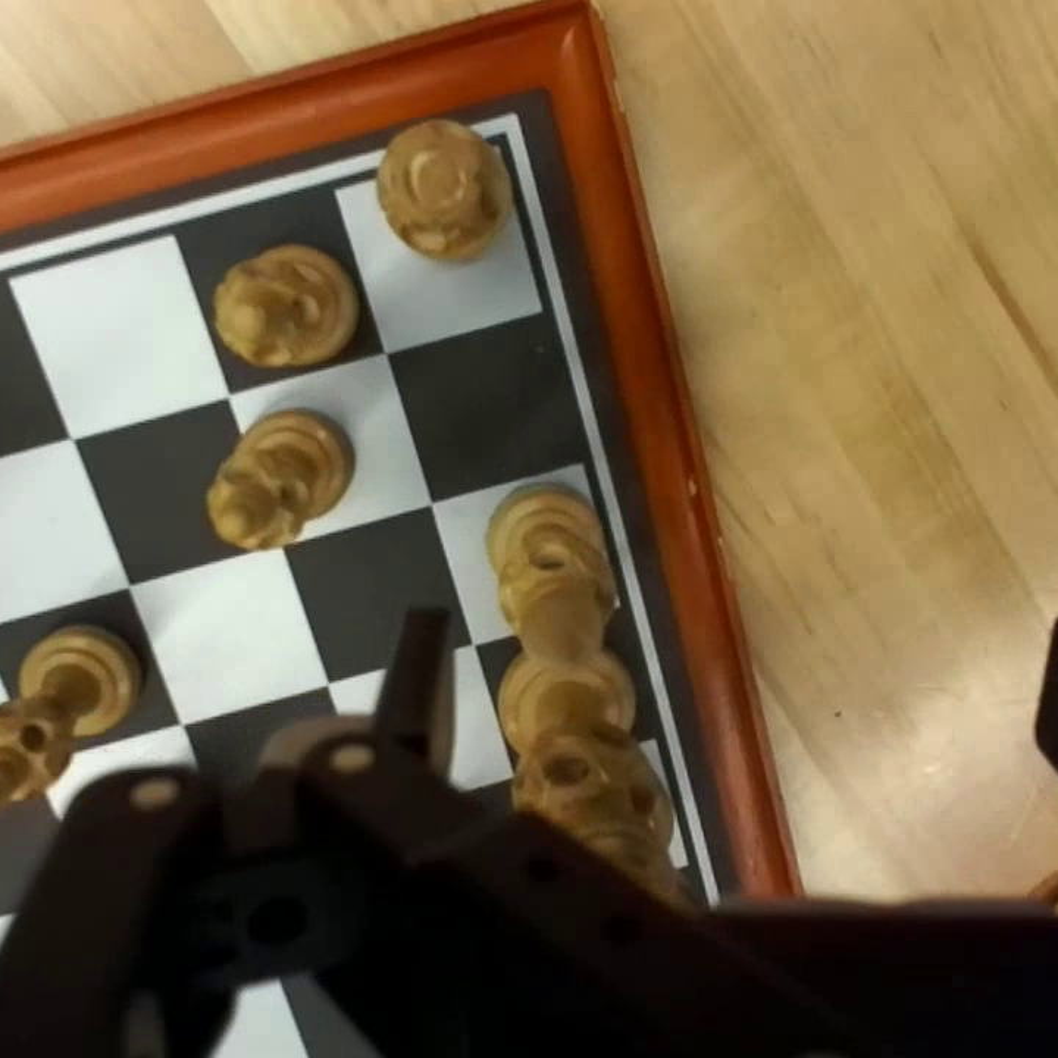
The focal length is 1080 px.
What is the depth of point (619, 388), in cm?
27.0
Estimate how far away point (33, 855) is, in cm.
28.7
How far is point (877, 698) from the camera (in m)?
0.32
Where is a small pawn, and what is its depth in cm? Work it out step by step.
Position in the image: (281, 479)
Edge pixels: (239, 441), (314, 516)
Apparent size = √((314 - 239)² + (516 - 441)²) = 106 px
Actual size ≈ 2.2 cm
Depth = focal length × actual size / apparent size = 1080 × 2.2 / 106 = 22.4 cm
